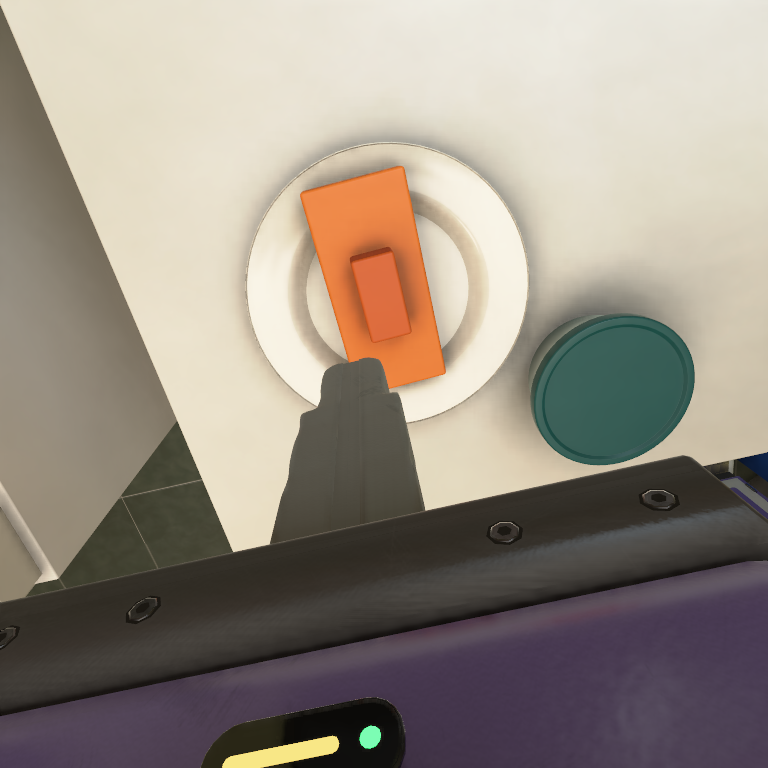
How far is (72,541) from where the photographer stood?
50.0 centimetres

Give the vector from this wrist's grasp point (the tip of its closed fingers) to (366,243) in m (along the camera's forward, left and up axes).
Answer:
(0.105, 0.001, 0.084)

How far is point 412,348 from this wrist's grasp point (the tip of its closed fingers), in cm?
13.9

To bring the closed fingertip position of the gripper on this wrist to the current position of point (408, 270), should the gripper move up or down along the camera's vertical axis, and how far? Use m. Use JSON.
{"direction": "up", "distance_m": 0.070}

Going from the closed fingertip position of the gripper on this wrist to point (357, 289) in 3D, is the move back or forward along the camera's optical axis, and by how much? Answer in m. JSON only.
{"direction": "forward", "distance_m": 0.099}

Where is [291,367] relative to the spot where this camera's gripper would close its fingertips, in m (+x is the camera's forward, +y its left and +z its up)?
(0.149, 0.052, 0.014)

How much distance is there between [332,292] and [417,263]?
0.054 metres

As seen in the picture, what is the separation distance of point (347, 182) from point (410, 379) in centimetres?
12.6

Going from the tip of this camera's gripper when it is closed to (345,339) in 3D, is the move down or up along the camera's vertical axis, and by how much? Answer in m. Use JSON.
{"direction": "up", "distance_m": 0.030}

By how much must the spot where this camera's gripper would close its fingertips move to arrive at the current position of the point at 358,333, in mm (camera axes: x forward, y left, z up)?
(126, 7, 34)

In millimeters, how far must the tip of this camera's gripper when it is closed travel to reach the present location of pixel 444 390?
169

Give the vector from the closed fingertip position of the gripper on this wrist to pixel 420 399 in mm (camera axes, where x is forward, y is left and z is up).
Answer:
(163, -35, -8)

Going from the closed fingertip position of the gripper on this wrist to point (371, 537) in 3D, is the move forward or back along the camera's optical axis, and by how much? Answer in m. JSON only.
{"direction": "back", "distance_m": 0.113}

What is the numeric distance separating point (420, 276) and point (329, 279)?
5.4 centimetres

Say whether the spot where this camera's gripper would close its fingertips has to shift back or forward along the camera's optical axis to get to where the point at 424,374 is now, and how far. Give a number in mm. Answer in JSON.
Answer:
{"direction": "forward", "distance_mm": 142}

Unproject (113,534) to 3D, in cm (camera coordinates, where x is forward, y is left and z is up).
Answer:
(150.0, 80.9, -45.0)

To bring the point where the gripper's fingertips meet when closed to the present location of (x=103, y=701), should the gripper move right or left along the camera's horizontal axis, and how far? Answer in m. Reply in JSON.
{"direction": "left", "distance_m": 0.022}

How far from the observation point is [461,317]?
339mm

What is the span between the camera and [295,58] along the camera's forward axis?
28.3cm

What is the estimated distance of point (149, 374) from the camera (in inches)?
28.72
